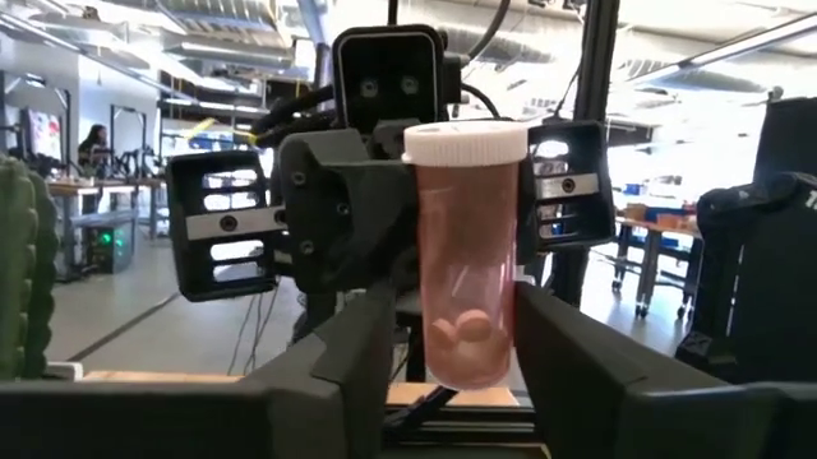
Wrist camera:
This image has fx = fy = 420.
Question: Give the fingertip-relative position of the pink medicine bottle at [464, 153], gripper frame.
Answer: right by 0.001 m; up by 0.042 m; back by 0.011 m

